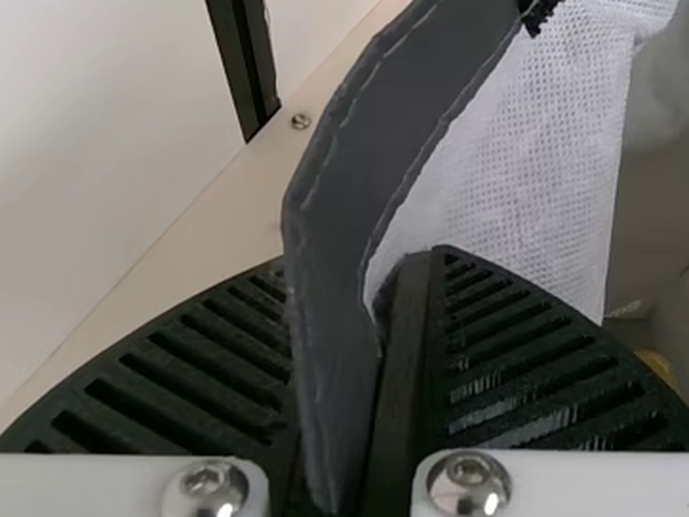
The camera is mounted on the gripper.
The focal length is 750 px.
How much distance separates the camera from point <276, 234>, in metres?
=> 0.478 m
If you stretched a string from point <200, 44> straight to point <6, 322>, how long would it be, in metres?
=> 0.174 m
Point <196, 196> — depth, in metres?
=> 0.490 m
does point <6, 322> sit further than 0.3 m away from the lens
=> Yes
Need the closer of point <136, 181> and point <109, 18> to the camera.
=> Point <109, 18>
